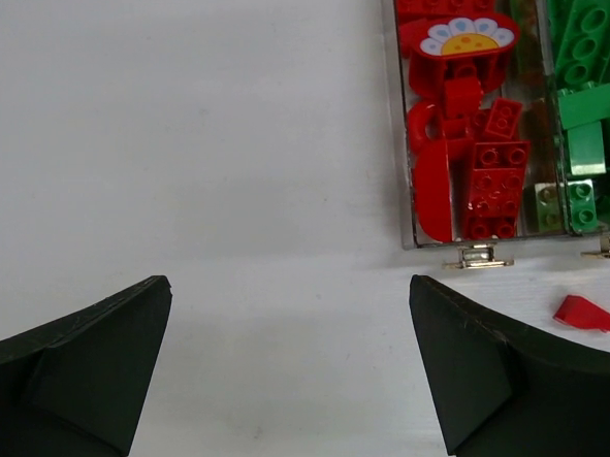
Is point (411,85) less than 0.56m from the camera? Yes
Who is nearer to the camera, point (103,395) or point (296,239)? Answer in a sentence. Point (103,395) is closest.
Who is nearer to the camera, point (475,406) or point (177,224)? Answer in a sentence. Point (475,406) is closer.
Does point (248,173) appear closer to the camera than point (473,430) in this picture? No
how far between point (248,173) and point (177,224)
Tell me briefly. ~0.066m
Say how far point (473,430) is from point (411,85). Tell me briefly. Close to 0.234m.
